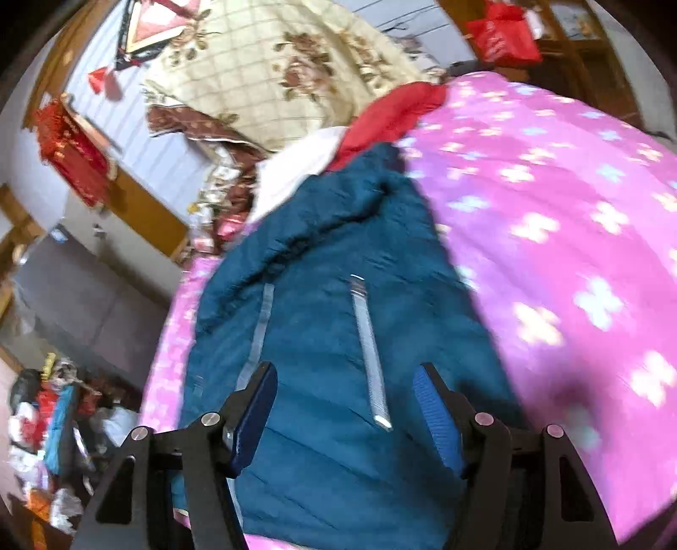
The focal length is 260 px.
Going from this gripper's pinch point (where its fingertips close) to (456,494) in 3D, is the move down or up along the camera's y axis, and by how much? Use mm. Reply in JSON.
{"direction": "down", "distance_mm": 84}

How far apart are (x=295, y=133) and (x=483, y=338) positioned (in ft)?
3.57

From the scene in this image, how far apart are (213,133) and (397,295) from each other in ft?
3.44

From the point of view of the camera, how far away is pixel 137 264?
1.49m

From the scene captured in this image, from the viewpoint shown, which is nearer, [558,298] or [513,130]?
[558,298]

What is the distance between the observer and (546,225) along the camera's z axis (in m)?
0.19

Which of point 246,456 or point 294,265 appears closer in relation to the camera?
point 246,456

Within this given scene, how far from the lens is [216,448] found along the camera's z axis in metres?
0.06

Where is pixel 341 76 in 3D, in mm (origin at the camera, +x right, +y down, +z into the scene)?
(1, -868, 739)

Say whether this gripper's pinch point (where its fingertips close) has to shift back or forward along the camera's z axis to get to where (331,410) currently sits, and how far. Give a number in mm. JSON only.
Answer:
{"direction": "forward", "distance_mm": 79}

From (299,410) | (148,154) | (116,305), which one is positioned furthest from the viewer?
(116,305)

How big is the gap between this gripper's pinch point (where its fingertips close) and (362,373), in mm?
94

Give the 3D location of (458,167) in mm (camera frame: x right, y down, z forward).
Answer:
(176, -199, 326)

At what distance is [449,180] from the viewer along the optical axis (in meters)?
0.32

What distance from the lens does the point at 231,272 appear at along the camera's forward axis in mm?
449

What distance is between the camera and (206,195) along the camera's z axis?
3.339ft

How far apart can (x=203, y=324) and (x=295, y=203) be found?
0.32 meters

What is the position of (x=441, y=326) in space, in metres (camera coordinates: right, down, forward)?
(0.076, 0.020, 0.188)

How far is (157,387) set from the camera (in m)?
0.66

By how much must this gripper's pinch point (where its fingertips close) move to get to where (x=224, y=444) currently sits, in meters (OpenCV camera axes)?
(-0.036, 0.007, -0.064)

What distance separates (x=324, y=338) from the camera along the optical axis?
0.27m

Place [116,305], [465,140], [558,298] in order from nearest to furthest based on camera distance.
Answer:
[558,298]
[465,140]
[116,305]

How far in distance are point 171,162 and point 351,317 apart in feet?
4.66

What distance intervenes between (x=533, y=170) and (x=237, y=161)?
1.08 meters

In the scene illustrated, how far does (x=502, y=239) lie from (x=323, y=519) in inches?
11.45

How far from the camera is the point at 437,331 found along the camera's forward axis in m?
0.19

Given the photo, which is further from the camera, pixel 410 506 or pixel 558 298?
pixel 558 298
